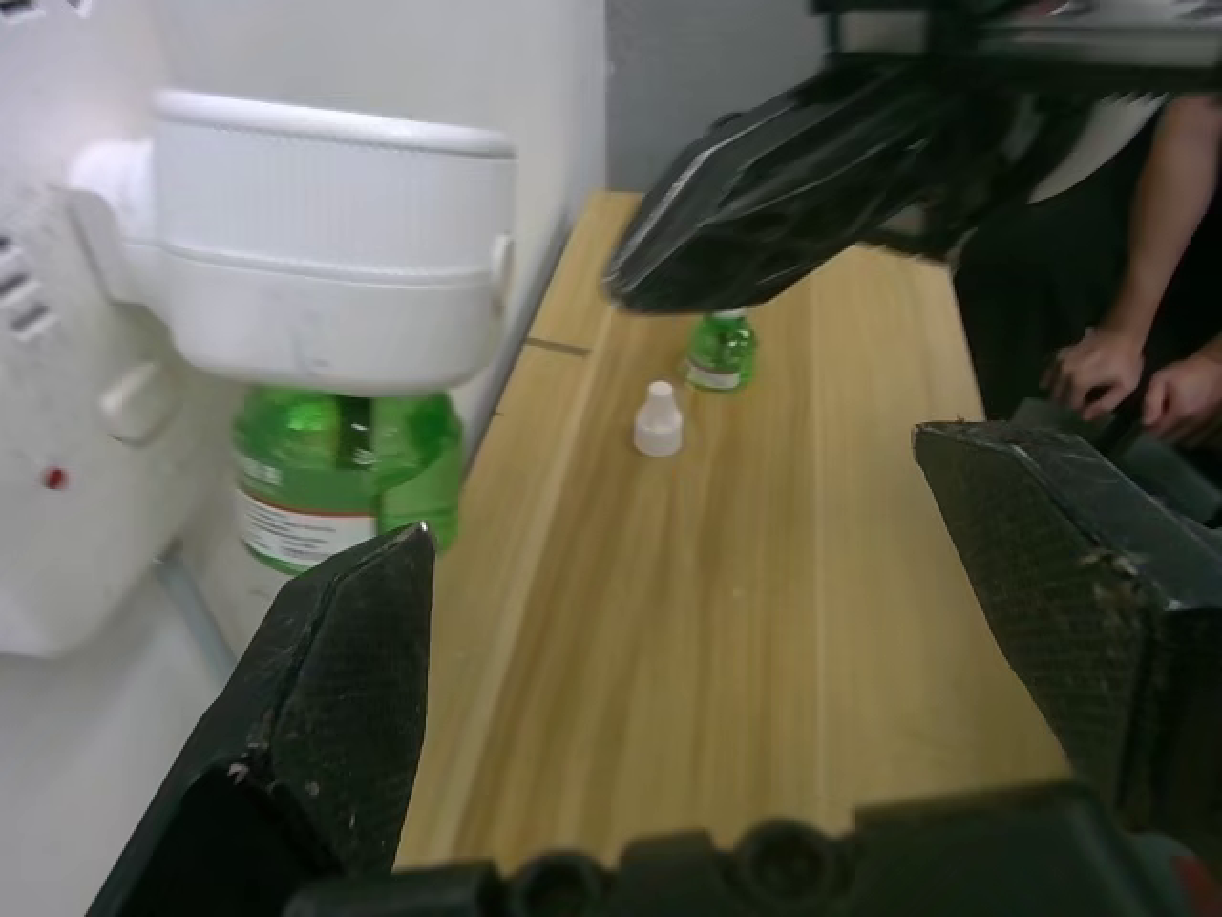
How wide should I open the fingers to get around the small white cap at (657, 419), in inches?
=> 1.0 in
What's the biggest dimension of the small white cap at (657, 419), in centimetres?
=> 4.2 cm
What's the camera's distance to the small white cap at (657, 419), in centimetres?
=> 41.1 cm
